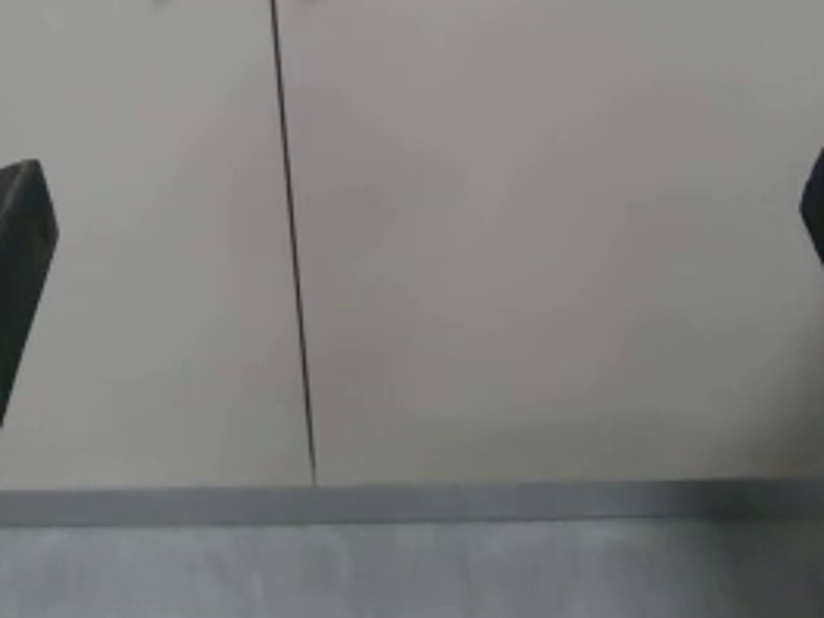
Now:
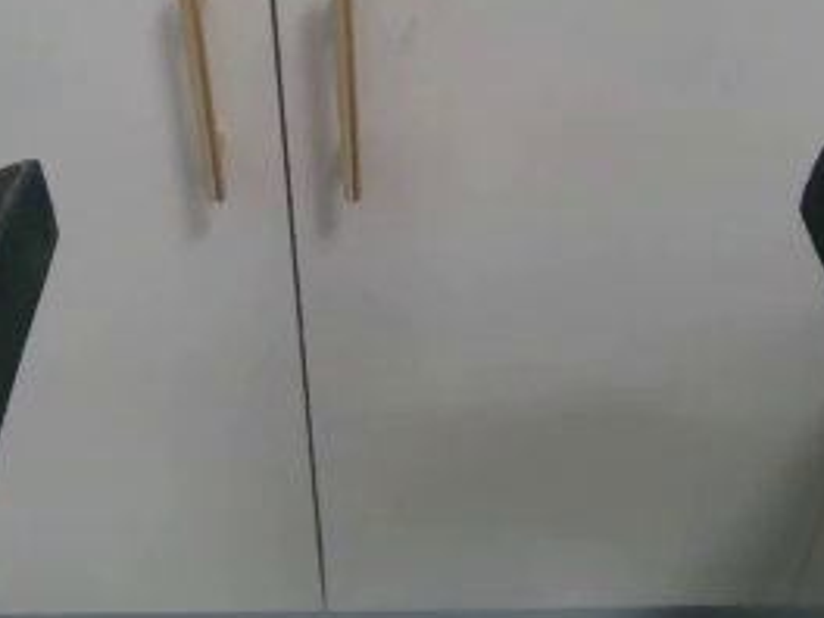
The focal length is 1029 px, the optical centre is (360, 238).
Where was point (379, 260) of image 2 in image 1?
[372, 30]
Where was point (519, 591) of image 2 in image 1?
[530, 464]
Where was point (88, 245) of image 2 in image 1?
[38, 8]
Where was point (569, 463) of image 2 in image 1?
[588, 299]
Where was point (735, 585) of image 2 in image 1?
[770, 456]
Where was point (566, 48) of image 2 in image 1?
out of view
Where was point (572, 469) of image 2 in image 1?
[592, 307]
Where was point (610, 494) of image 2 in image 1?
[633, 339]
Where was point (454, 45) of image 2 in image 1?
out of view
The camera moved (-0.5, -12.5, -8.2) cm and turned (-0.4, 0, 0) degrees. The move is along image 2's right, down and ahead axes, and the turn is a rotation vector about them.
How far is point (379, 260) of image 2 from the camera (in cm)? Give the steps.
Same point in image 1: (372, 30)
Lens distortion: small
Without the rotation = (372, 30) rotated by (0.4, 0, 0) degrees = (372, 23)
Disparity in y = 23 - 260 = -237 px
Pixels from centre = 23 - 238 = -215 px
Depth = (focal length × move down - pixels from centre × move ahead) / disparity = (1029 × (-12.5) - (-215) × (-8.2)) / (-237) = (-12862.5 - 1763) / (-237) = -14625.5 / (-237) = 61.7 cm
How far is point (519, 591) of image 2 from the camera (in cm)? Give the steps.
Same point in image 1: (530, 464)
Lens distortion: small
Without the rotation = (530, 464) rotated by (0.4, 0, 0) degrees = (530, 456)
Disparity in y = 456 - 591 = -135 px
Pixels from centre = 456 - 238 = 218 px
Depth = (focal length × move down - pixels from centre × move ahead) / disparity = (1029 × (-12.5) - 218 × (-8.2)) / (-135) = (-12862.5 - (-1787.6)) / (-135) = -11074.9 / (-135) = 82.0 cm
